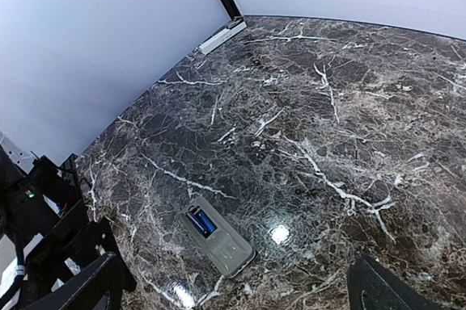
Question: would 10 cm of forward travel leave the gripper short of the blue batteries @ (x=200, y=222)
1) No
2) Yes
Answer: 2

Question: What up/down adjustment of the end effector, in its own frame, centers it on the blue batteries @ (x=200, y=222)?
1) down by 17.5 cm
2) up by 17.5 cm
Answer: 1

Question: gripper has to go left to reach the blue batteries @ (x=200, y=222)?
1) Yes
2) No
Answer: 1

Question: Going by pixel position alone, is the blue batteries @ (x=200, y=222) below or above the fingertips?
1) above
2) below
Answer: 1

